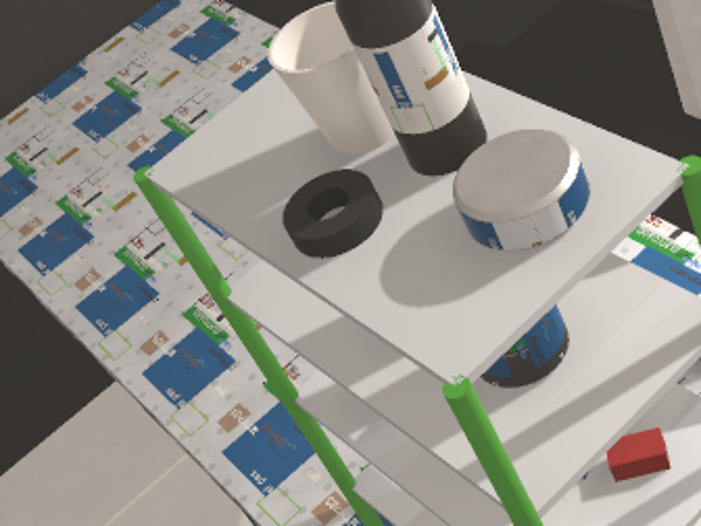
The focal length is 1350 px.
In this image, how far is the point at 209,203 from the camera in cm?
102.6

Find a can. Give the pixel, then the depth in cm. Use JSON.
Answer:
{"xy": [522, 188], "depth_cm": 84.6}

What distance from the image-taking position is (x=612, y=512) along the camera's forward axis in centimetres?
104.7

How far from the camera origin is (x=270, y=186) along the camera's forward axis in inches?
39.82

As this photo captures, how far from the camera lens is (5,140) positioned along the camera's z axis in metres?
2.440

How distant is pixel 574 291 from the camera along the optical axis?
3.352 ft

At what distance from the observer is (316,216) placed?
95.6 cm

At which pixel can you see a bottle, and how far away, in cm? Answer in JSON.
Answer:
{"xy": [393, 28], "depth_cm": 86.0}
